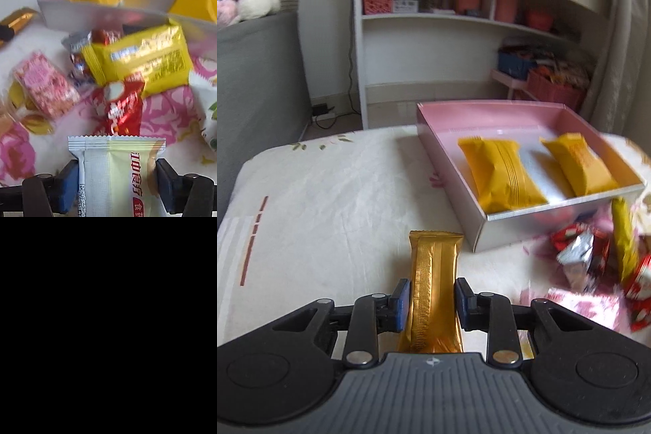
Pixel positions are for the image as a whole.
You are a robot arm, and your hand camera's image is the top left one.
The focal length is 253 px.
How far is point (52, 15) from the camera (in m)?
0.279
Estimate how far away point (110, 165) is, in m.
0.126
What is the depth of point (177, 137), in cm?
20.0
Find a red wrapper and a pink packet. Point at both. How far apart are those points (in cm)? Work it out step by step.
Red wrapper: at (121, 107), depth ≈ 17.8 cm
Pink packet: at (46, 87), depth ≈ 21.9 cm
Offset across the image ≈ 6.8 cm
Depth offset = 21.9 - 17.8 = 4.1 cm
Straight-line distance = sqrt(offset across the image^2 + depth offset^2) = sqrt(6.8^2 + 4.1^2) = 7.9 cm
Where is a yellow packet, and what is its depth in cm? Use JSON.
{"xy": [140, 60], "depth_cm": 20.3}
